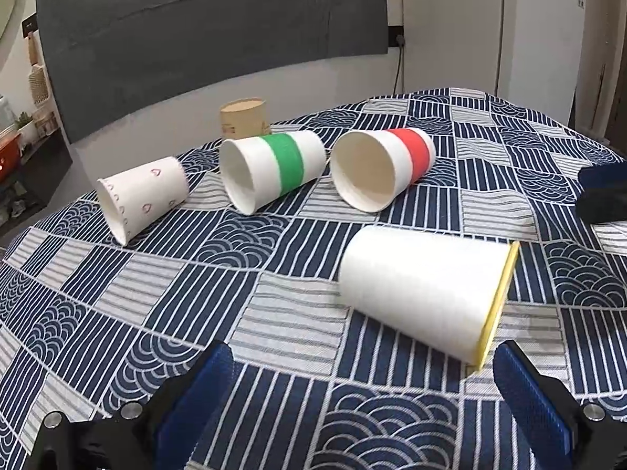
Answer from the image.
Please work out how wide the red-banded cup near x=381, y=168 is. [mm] About 67 millimeters.
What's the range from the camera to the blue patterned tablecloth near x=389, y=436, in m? About 0.149 meters.
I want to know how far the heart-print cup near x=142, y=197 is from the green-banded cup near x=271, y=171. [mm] About 131 millimeters.
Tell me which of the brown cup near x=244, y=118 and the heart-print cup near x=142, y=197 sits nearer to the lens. The heart-print cup.
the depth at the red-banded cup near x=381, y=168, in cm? About 27.1 centimeters.
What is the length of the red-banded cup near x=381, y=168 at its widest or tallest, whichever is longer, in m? About 0.096 meters.
